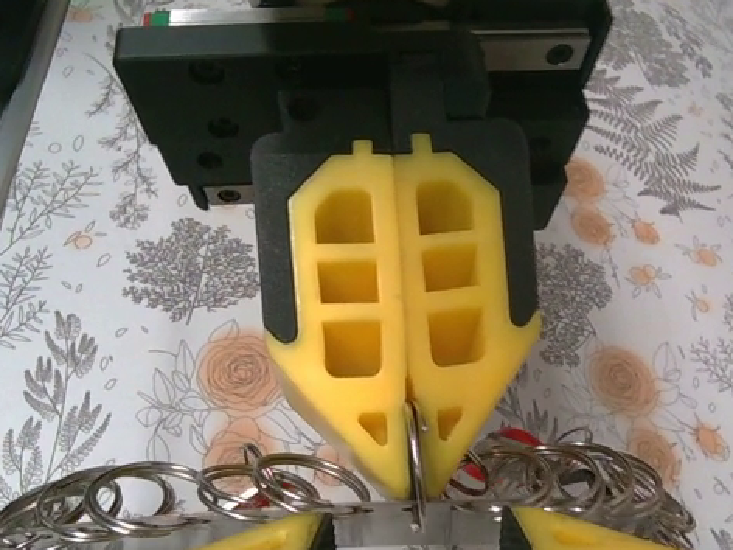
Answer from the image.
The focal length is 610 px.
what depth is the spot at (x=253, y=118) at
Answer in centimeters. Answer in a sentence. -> The depth is 13.3 centimeters.
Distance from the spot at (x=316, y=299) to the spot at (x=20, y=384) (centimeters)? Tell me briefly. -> About 19.9 centimeters.
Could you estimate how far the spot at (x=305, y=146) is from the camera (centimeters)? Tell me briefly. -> Approximately 11.4 centimeters.
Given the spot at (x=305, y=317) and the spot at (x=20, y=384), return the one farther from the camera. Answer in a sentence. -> My answer is the spot at (x=20, y=384).
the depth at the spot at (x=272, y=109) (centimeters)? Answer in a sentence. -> It's 13.1 centimeters away.
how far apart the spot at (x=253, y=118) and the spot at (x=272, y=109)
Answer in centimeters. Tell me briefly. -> Roughly 0.5 centimeters.
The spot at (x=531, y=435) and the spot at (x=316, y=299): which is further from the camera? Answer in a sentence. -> I'd go with the spot at (x=531, y=435).
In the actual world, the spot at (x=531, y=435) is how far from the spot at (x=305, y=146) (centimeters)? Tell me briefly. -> Estimated: 21.4 centimeters.
